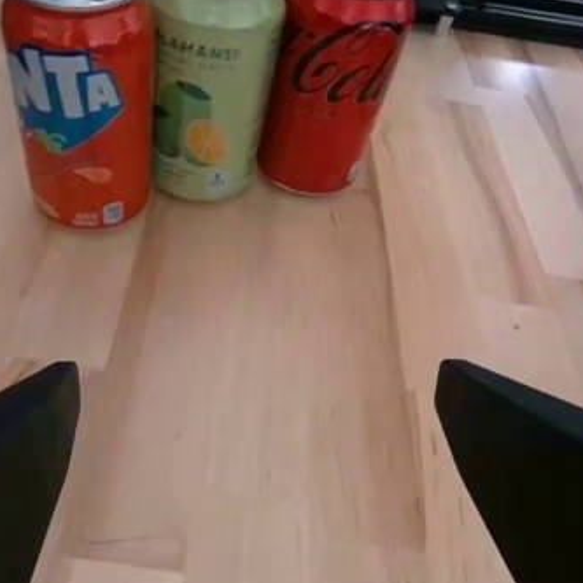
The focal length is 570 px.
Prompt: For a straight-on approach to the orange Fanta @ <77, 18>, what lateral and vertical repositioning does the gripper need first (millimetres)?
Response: 64 left, 76 up

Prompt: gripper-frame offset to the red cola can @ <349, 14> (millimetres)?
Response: 53 right, 81 up, 194 forward

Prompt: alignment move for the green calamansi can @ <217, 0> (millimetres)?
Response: 8 left, 85 up

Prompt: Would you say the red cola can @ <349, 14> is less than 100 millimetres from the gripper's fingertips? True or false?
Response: False

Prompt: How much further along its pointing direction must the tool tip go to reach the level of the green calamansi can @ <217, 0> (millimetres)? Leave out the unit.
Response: 180

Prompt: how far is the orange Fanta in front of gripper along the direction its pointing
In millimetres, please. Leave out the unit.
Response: 151

